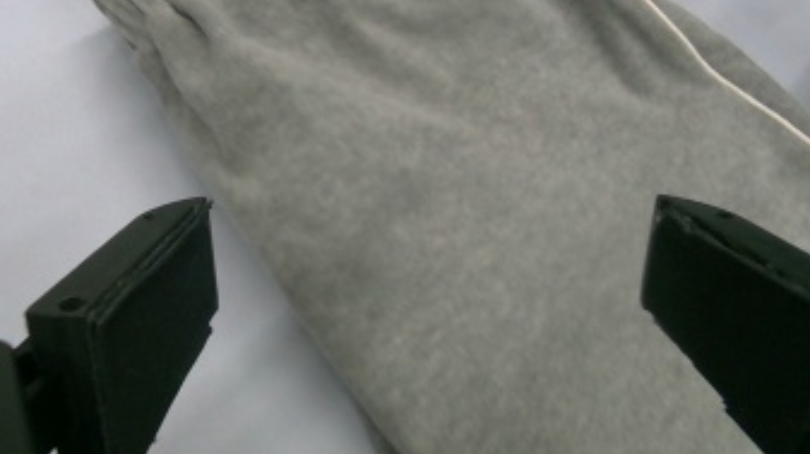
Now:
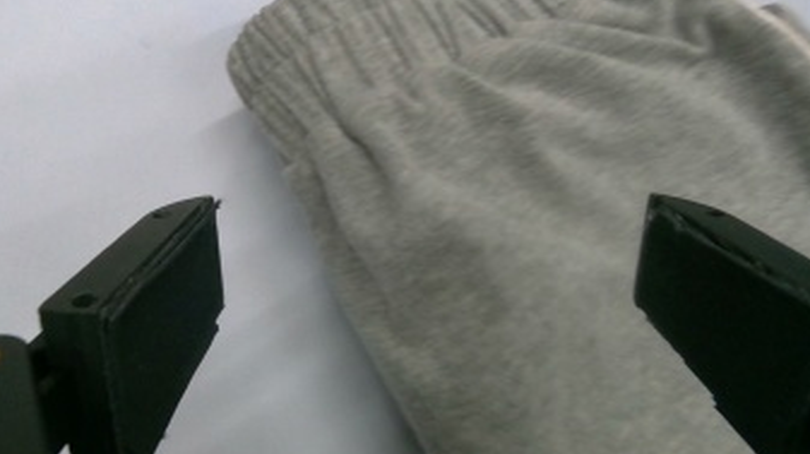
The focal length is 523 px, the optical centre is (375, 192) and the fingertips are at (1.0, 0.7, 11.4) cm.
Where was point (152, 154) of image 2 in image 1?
[23, 69]
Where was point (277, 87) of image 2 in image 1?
out of view
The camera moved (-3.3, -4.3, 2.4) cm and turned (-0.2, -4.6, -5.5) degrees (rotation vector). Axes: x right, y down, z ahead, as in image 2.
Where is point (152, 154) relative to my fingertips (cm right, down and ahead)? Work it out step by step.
Match in image 1: (23, 69)
Lens distortion: small
Without the rotation = (23, 69) rotated by (0.2, 4.6, 5.5) degrees = (93, 43)
Shift in y = 43 - 154 = -111 px
Pixels from centre = 43 - 192 = -149 px
Depth = (focal length * move down - pixels from centre * move ahead) / shift = (523 * (-4.3) - (-149) * 2.4) / (-111) = (-2248.9 - (-357.6)) / (-111) = -1891.3 / (-111) = 17.0 cm
Right of the camera = (x - centre x) * depth / focal length = (152 - 375) * 17.0 / 523 = -7.2 cm
Down from the camera = (y - centre y) * depth / focal length = (154 - 192) * 17.0 / 523 = -1.2 cm
Offset = (right, down, depth) - fingertips = (-7.2, -1.2, 17.0) - (1.0, 0.7, 11.4) = (-8.2, -1.9, 5.6) cm
Between the fingers? no
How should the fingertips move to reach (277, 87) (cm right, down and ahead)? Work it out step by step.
Match in image 1: out of view, so can't triangulate
Depth: about 17.3 cm
Right of the camera = (x - centre x) * depth / focal length = (277 - 375) * 17.3 / 523 = -3.2 cm
Down from the camera = (y - centre y) * depth / focal length = (87 - 192) * 17.3 / 523 = -3.5 cm
Offset = (right, down, depth) - fingertips = (-3.2, -3.5, 17.3) - (1.0, 0.7, 11.4) = (-4.2, -4.2, 5.9) cm
Between the fingers? no
